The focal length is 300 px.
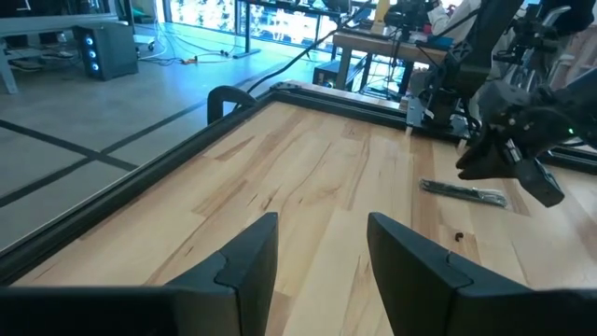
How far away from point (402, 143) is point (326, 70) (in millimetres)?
1978

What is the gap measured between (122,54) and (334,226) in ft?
12.114

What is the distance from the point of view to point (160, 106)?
272.6 centimetres

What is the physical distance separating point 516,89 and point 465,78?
205 mm

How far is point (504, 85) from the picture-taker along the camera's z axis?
35.8 centimetres

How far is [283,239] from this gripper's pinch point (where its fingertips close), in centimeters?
23.5

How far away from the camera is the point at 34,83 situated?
112.57 inches

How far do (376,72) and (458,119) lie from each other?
8.203 ft

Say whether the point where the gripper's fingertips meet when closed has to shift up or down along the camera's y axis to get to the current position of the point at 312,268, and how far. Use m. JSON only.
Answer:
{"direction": "down", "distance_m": 0.080}

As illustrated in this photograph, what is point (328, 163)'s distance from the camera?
489mm

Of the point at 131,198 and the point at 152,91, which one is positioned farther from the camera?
the point at 152,91

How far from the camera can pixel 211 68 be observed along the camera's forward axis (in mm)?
3881

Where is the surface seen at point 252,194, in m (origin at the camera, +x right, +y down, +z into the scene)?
(-0.063, 0.031, 0.399)

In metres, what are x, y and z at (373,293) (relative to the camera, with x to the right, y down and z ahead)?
(0.070, 0.118, 0.288)

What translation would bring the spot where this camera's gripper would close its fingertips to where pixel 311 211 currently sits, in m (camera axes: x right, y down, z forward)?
(0.003, 0.032, 0.272)

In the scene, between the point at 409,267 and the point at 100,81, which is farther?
the point at 100,81

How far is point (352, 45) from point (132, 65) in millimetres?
2743

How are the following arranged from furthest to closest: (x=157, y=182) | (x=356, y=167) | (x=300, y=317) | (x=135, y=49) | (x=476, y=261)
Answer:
(x=135, y=49) > (x=356, y=167) > (x=157, y=182) > (x=476, y=261) > (x=300, y=317)

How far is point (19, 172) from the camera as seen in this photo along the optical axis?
172.4 cm

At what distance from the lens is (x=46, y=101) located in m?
2.558

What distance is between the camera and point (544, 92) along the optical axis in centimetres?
34.9

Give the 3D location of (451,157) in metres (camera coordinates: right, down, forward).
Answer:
(0.282, -0.025, 0.560)

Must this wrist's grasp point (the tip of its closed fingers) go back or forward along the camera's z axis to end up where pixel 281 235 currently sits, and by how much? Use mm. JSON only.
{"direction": "forward", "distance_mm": 231}

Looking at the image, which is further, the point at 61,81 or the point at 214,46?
the point at 214,46

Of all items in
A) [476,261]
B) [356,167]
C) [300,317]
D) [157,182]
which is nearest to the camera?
[300,317]

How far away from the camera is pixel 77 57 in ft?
11.198

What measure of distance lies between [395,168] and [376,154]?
0.049m
